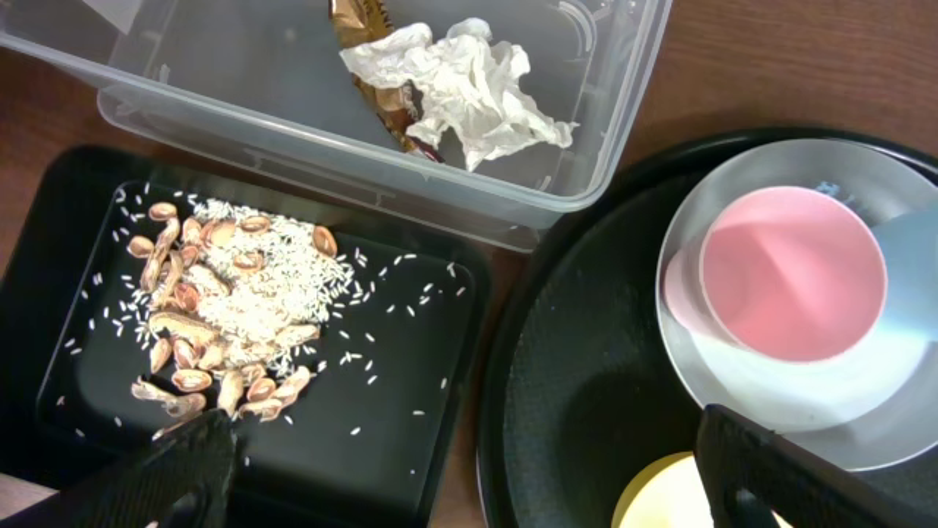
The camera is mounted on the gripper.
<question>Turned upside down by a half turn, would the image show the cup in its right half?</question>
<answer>no</answer>
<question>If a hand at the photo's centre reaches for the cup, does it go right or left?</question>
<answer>right</answer>
